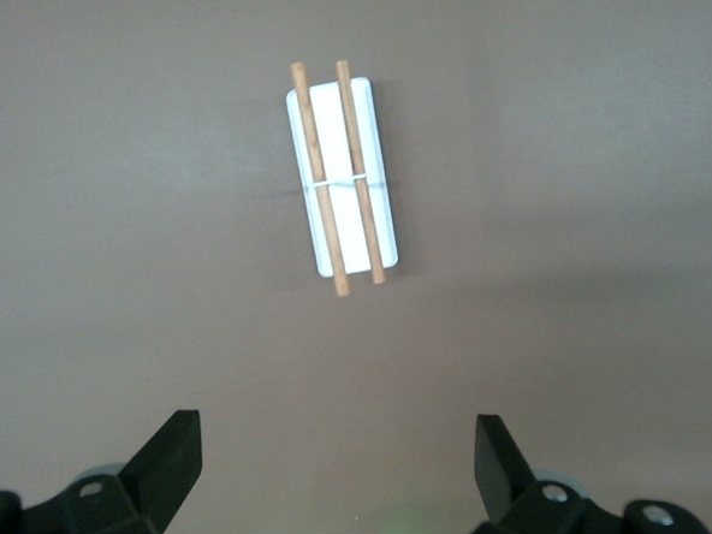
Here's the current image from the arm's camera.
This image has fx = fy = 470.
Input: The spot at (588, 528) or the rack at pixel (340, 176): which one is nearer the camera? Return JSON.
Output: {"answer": "spot at (588, 528)"}
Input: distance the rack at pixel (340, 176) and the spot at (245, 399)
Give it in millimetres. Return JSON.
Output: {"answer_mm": 342}
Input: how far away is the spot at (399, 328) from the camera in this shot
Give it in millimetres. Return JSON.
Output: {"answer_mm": 637}
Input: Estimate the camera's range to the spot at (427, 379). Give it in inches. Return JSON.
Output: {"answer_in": 25.5}
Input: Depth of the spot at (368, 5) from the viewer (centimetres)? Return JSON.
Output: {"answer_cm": 56.5}
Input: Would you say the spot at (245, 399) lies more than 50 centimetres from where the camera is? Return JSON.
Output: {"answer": true}
